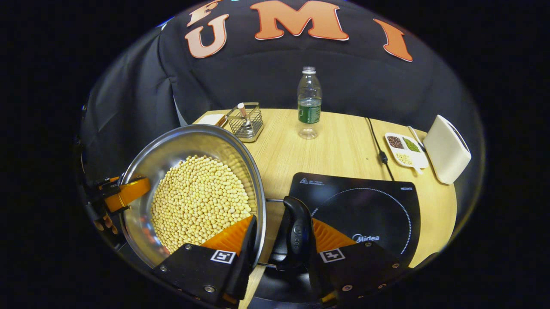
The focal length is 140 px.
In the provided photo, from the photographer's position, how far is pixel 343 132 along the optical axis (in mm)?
346

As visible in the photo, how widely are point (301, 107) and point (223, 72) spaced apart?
1.674ft

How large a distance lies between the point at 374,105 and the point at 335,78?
21.5 cm

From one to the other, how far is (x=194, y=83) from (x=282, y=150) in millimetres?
707

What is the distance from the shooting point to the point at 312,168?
0.924 ft

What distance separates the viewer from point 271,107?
0.615 metres

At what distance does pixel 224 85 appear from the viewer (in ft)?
1.844

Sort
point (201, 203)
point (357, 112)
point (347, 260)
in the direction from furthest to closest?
point (357, 112) → point (201, 203) → point (347, 260)

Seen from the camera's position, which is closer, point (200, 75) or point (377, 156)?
point (377, 156)

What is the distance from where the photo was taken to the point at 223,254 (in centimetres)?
6.4

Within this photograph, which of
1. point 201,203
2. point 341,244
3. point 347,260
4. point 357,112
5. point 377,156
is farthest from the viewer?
point 357,112

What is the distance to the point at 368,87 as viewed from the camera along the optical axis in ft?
1.254

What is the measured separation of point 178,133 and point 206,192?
120 mm

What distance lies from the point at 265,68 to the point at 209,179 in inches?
22.04

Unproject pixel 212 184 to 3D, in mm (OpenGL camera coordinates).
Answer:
(-87, -28, -189)

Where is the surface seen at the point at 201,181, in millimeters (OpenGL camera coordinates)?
(-107, -23, -193)

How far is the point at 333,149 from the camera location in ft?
1.010

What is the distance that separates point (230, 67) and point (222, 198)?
25.79 inches

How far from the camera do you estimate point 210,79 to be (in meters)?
0.535

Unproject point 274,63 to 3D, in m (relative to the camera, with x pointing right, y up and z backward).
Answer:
(0.005, 0.477, -0.426)

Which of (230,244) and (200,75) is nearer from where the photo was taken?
(230,244)

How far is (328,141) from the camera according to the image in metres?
0.328

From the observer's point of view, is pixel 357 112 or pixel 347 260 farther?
pixel 357 112
